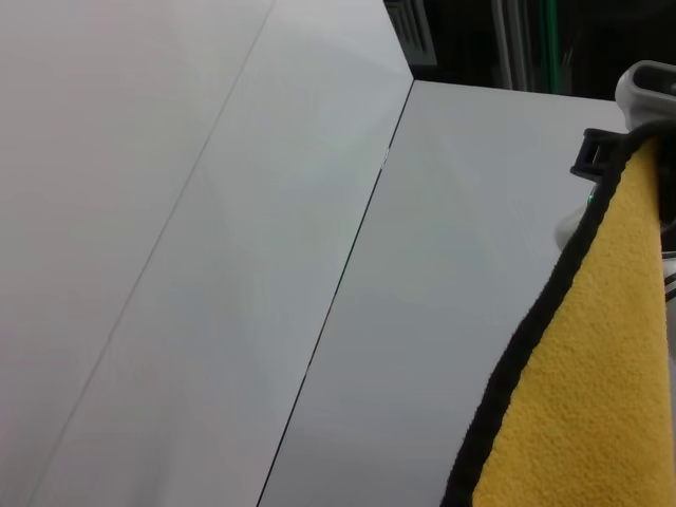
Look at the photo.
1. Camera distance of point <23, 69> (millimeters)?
About 509 mm from the camera.
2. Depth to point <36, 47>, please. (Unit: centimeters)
Maybe 51.6 cm.
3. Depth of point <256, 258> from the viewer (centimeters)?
81.0 cm from the camera.
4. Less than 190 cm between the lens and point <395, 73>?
yes
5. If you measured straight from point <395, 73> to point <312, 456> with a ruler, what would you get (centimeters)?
The distance is about 66.1 cm.
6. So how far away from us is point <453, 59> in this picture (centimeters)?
It's about 342.4 cm away.
